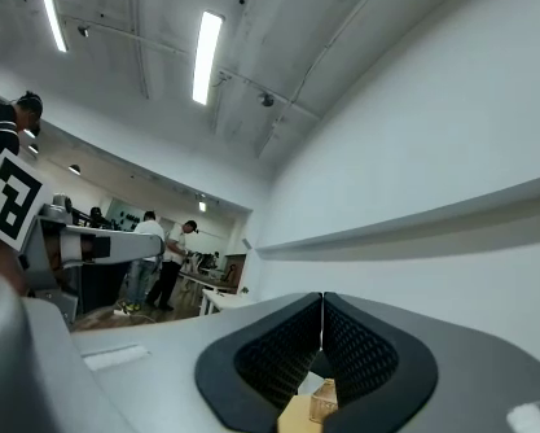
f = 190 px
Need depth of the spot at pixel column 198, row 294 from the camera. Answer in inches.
Maybe 187.0 inches.

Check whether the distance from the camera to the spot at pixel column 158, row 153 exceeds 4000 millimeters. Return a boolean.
false

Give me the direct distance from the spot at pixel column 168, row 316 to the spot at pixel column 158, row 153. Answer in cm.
266.5 centimeters or so.

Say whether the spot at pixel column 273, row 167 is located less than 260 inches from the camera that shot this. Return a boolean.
true

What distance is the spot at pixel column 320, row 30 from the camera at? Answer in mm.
1362 millimeters.

